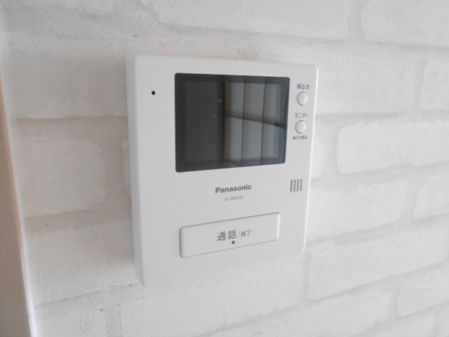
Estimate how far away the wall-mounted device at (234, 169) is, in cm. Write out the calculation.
Endpoints: (178, 57), (178, 279)
Physical span ≈ 16.5 cm
Span in pixels = 279 − 57 = 222 px
Focal length ≈ 340 px
Depth = focal length × physical span / span in pixels = 340 × 16.5 / 222 = 25.3 cm
